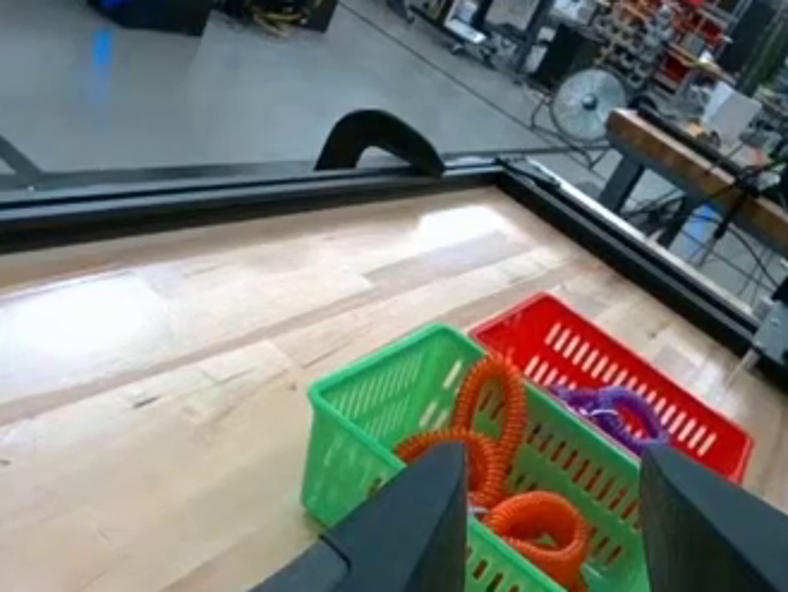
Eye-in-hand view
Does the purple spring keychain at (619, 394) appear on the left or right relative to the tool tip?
right

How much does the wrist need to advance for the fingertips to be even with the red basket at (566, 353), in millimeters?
338 mm

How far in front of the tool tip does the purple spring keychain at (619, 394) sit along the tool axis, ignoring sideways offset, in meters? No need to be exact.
0.29 m

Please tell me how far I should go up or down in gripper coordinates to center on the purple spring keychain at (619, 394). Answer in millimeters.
down by 109 mm

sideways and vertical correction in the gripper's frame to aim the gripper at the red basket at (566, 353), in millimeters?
right by 28 mm, down by 104 mm

